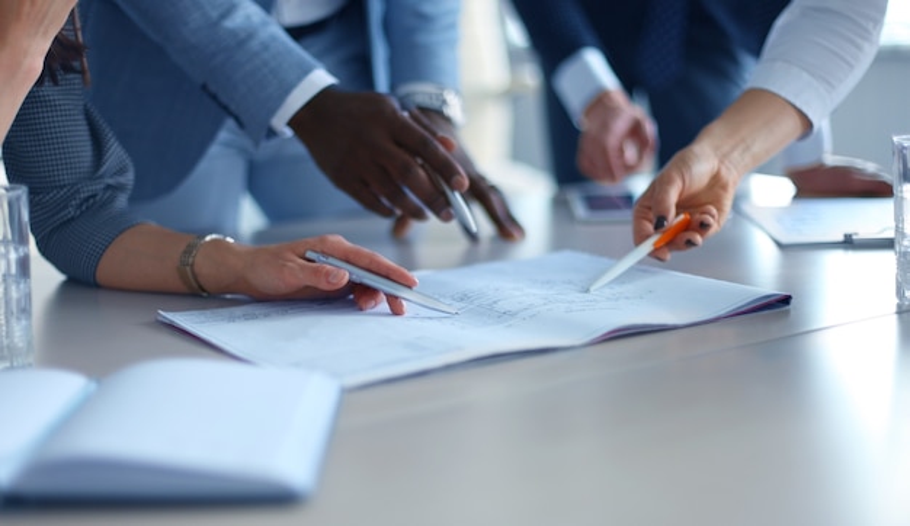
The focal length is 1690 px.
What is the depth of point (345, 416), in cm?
112.3
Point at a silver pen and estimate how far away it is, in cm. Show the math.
Pixel: (381, 282)
Edge pixels: (305, 253), (457, 313)
Apparent span = √((457 - 305)² + (313 - 253)²) = 163 px
Real span ≈ 12.9 cm
Depth = focal length × real span / apparent span = 1690 × 12.9 / 163 = 133.7 cm
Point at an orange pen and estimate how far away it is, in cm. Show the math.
Pixel: (643, 250)
Edge pixels: (588, 291), (691, 217)
Apparent span = √((691 - 588)² + (291 - 217)²) = 127 px
Real span ≈ 11.2 cm
Depth = focal length × real span / apparent span = 1690 × 11.2 / 127 = 149.0 cm
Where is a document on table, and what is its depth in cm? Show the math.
Pixel: (481, 317)
Edge pixels: (163, 321), (787, 295)
Apparent span = √((787 - 163)² + (321 - 295)²) = 625 px
Real span ≈ 48.8 cm
Depth = focal length × real span / apparent span = 1690 × 48.8 / 625 = 132.0 cm
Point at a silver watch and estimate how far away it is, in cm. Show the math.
Pixel: (436, 102)
Edge pixels: (400, 93), (462, 109)
Apparent span = √((462 - 400)² + (109 - 93)²) = 64 px
Real span ≈ 7.3 cm
Depth = focal length × real span / apparent span = 1690 × 7.3 / 64 = 192.8 cm
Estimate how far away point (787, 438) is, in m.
1.08
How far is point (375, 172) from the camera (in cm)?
165.1
